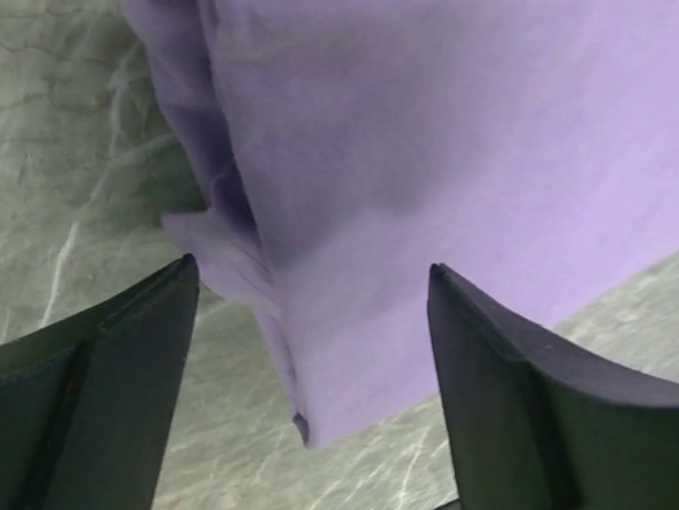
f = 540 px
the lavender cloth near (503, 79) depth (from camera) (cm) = 15.8
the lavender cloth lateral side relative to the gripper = right
